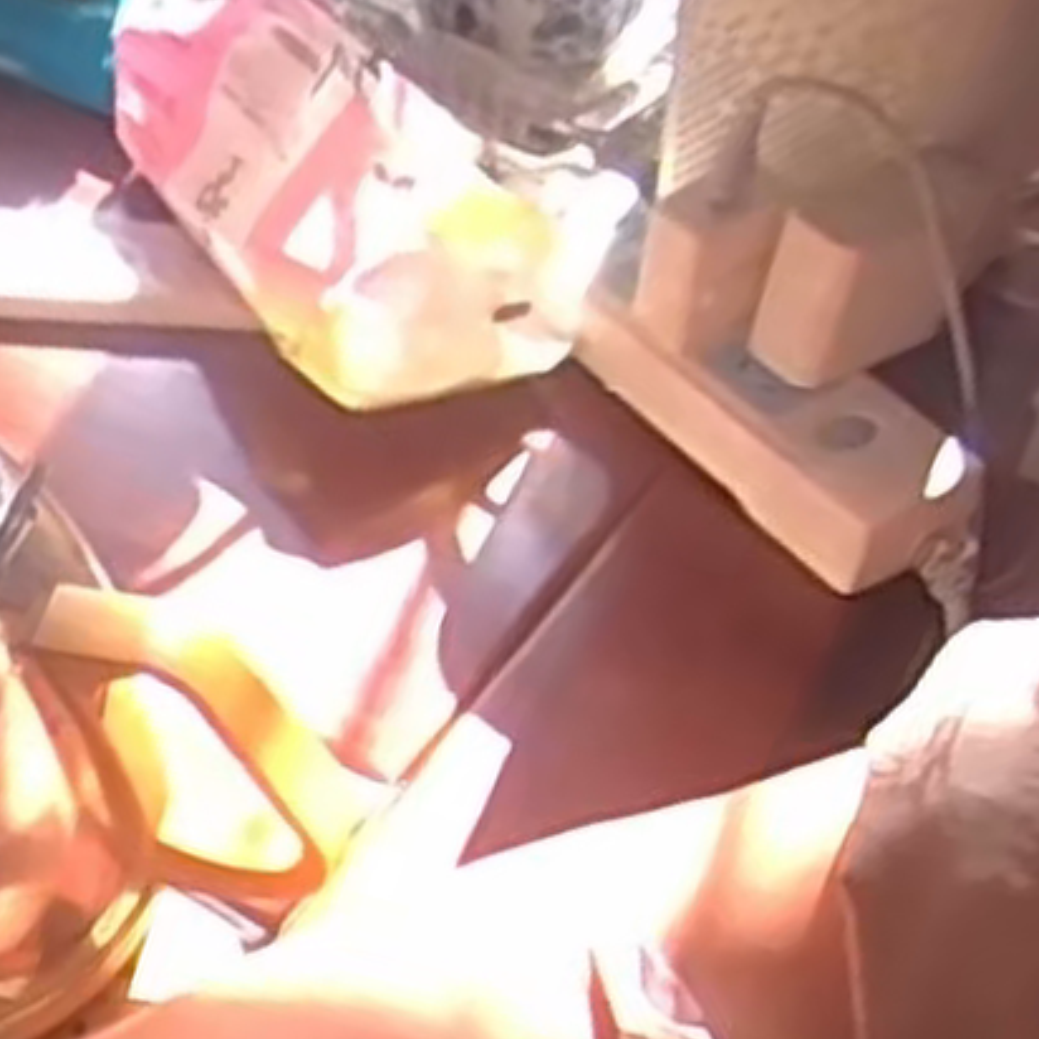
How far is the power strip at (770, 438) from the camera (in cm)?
59.3
